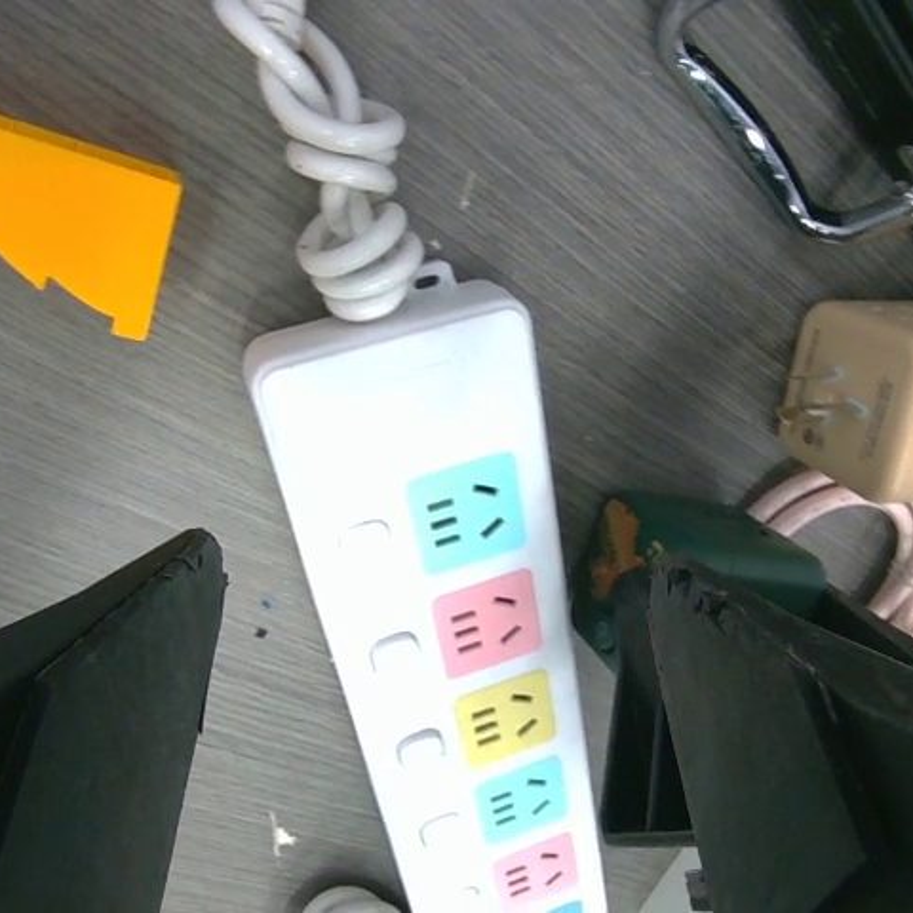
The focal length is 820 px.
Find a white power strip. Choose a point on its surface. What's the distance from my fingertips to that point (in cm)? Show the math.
Where the fingertips would meet: pixel (436, 559), depth ~ 14.9 cm
White power strip: pixel (396, 398), depth ~ 22.3 cm
Forward = object depth - fingertip depth = 22.3 - 14.9 = 7.4 cm
Right of the fingertips ~ -1.3 cm
Down from the fingertips ~ -3.4 cm
Distance = sqrt(forward**2 + right**2 + down**2) = sqrt(7.4**2 + (-1.3)**2 + (-3.4)**2) = 8.2 cm
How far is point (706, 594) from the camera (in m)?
0.117
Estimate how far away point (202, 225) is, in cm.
22.0
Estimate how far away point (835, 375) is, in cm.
27.4
